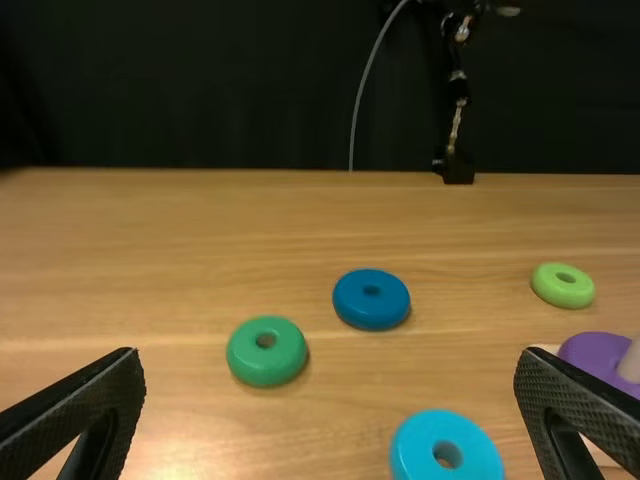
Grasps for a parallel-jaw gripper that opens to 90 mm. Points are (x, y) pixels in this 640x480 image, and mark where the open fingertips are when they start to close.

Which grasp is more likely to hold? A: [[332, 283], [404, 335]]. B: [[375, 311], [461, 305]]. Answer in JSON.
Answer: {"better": "A", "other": "finger_hits_object"}

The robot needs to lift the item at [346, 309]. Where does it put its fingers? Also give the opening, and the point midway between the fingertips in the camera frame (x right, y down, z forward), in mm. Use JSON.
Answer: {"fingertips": [[320, 296], [420, 312]], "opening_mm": 88, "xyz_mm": [41, 58, 345]}

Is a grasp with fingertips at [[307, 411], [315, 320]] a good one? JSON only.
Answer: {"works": false, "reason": "slips"}

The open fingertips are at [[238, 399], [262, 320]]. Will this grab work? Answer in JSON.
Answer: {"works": true}

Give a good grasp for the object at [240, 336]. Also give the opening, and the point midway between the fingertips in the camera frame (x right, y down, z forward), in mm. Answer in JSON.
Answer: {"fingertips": [[212, 361], [319, 352]], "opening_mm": 79, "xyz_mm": [-42, 88, 289]}

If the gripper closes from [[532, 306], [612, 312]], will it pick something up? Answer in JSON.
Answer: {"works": false, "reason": "slips"}

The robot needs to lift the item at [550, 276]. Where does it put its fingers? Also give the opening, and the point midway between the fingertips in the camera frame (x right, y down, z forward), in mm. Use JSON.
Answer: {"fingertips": [[519, 274], [603, 307]], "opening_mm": 75, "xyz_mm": [227, 51, 372]}

